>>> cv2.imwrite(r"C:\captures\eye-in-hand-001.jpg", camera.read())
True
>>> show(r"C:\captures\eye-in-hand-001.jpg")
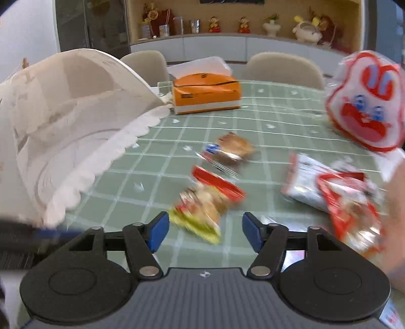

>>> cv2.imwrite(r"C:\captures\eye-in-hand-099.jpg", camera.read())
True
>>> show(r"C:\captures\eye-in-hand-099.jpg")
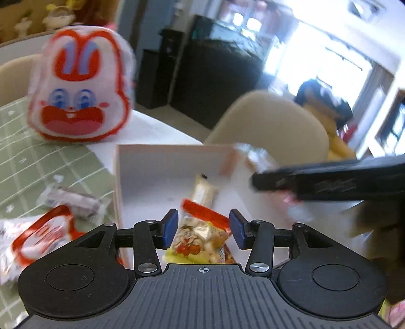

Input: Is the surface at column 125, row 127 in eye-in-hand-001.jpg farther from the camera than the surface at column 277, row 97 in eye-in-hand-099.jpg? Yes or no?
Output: No.
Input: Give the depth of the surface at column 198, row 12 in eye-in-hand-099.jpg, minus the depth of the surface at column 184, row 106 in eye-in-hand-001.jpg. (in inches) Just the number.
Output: 50.9
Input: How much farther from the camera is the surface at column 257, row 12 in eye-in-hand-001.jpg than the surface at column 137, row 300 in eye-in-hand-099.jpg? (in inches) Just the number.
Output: 38.0
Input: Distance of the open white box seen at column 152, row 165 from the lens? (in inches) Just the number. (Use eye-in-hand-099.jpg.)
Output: 10.2
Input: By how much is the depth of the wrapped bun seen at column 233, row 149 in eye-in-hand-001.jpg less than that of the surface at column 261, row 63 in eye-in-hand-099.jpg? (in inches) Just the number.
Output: 50.9
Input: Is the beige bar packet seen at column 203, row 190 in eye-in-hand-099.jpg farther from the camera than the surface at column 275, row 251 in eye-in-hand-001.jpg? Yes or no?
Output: Yes.
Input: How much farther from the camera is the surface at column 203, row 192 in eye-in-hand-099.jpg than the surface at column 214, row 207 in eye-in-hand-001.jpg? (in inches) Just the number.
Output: 2.3
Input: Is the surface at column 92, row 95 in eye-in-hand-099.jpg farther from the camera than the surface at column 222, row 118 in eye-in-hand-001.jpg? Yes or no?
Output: No.
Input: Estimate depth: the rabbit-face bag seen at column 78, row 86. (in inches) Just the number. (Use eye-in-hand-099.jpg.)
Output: 9.1
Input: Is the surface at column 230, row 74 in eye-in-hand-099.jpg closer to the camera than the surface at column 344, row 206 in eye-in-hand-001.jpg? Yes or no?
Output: No.
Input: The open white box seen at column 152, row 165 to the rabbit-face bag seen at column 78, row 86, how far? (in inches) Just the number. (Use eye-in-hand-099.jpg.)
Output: 7.0
